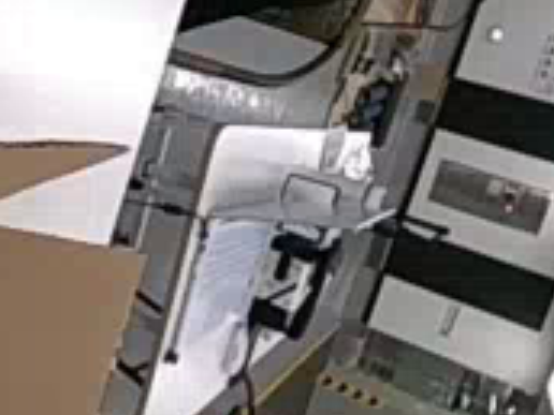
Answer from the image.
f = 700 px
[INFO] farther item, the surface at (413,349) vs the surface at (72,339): surface at (413,349)
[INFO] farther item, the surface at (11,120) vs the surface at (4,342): surface at (11,120)
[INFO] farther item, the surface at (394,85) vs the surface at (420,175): surface at (420,175)
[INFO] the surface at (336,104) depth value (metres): 4.8
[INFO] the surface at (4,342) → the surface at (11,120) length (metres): 0.2
